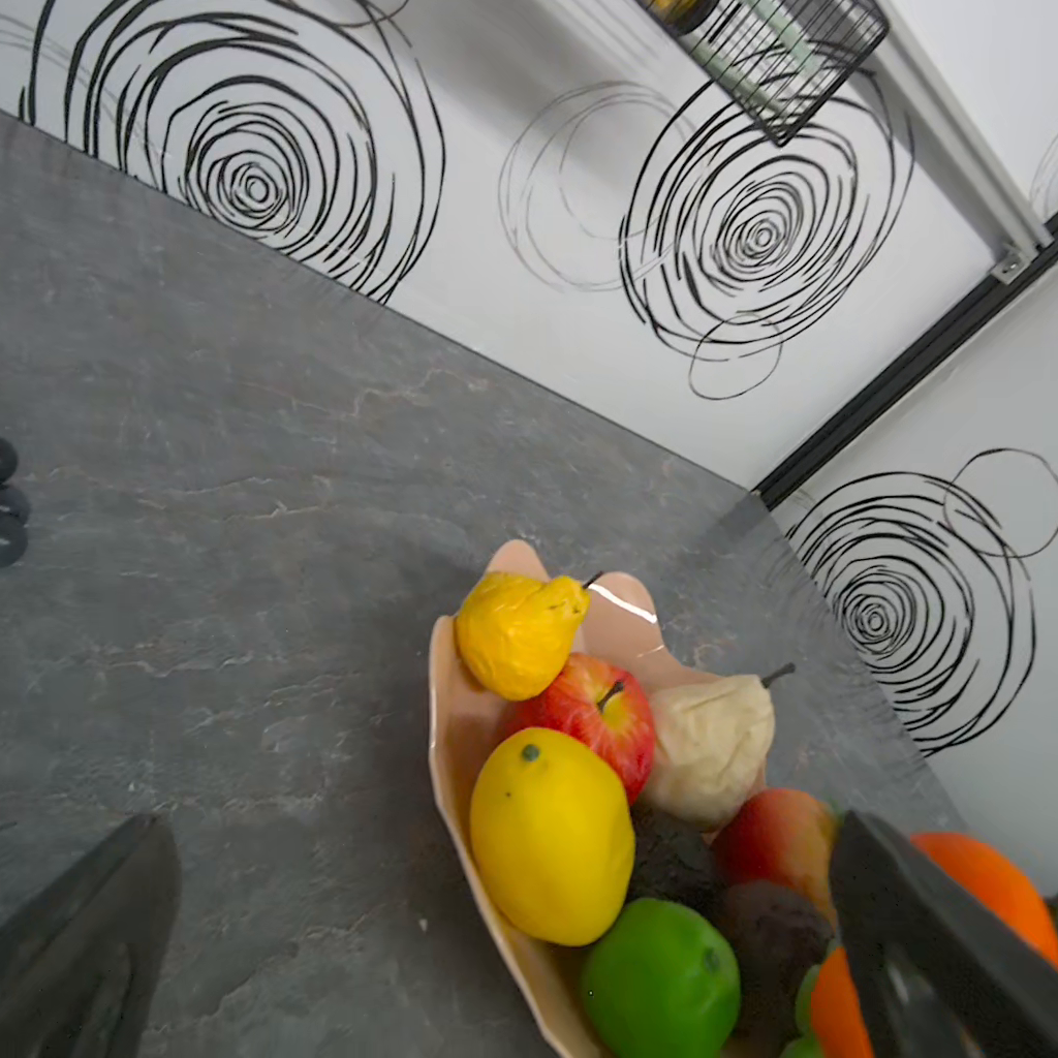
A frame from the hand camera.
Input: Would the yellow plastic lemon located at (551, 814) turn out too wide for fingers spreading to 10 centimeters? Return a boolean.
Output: false
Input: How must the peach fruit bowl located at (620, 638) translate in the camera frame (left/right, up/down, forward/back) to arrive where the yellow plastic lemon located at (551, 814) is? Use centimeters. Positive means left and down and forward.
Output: 5.3, 1.4, -17.5
